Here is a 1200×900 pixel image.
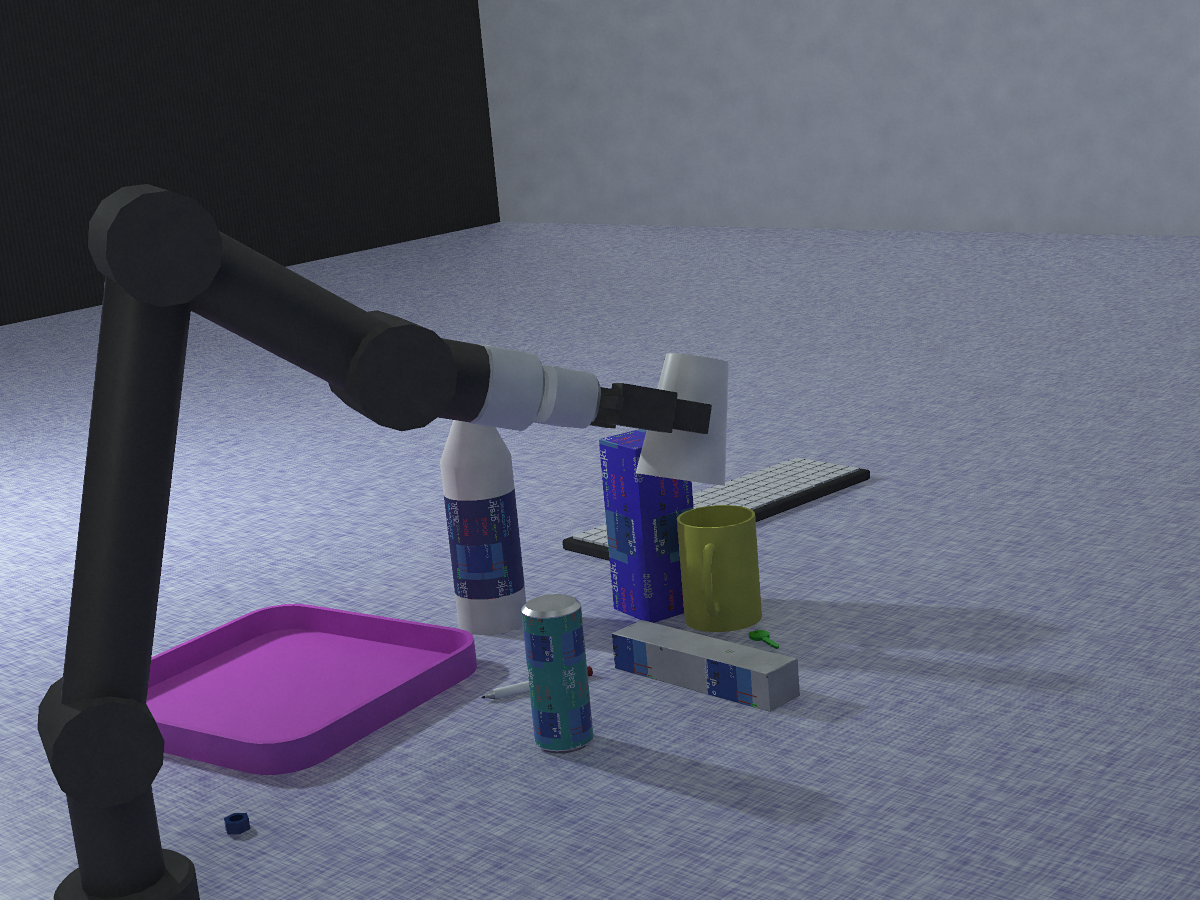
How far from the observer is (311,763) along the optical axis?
155.8cm

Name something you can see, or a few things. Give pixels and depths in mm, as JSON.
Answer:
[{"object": "cup", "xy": [686, 445], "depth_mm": 1392}, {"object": "key", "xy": [763, 637], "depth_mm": 1764}]

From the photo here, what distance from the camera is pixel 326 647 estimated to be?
184.9 cm

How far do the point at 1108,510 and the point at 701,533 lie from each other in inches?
23.42

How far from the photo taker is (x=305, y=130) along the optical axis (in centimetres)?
498.4

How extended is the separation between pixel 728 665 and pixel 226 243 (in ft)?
2.12

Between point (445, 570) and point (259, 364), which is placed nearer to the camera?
point (445, 570)

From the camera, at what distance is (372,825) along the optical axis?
1432 mm

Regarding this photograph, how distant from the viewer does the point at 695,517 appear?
6.051ft

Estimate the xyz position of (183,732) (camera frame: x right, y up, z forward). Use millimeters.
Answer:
(-384, -260, 1594)

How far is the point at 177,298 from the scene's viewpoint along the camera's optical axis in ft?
3.92

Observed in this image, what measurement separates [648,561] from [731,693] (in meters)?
0.25

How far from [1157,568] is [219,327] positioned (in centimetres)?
264.4

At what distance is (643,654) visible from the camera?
5.545 ft

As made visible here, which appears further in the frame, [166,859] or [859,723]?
[859,723]

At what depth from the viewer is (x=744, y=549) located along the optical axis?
1786 mm

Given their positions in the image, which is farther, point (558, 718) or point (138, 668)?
point (558, 718)

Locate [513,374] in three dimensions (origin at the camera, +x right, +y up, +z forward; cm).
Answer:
(-6.6, 5.8, 132.2)
